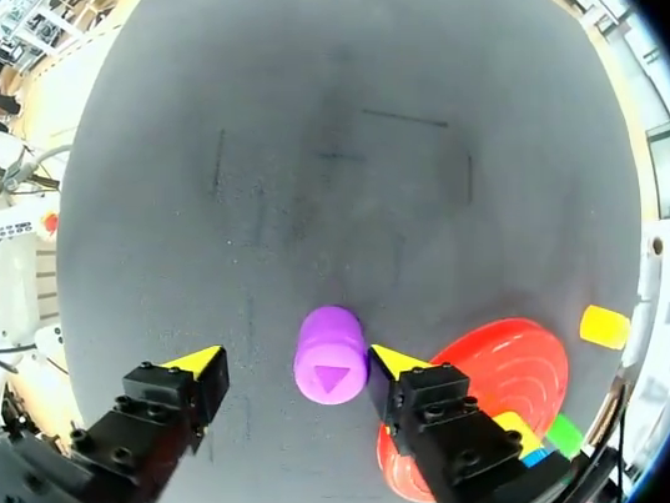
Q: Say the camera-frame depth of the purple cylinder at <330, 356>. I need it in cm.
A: 9.6
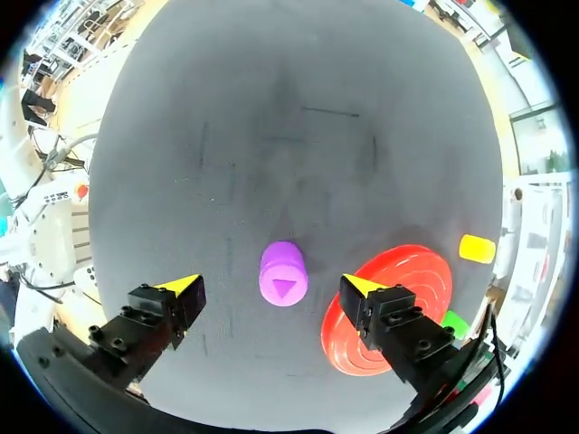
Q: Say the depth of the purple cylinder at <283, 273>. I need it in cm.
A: 10.6
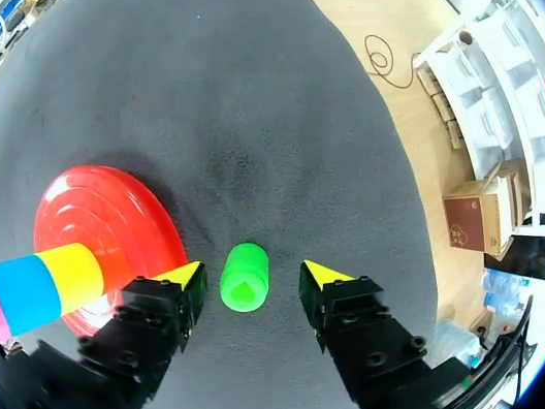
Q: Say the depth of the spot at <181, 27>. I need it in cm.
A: 14.0
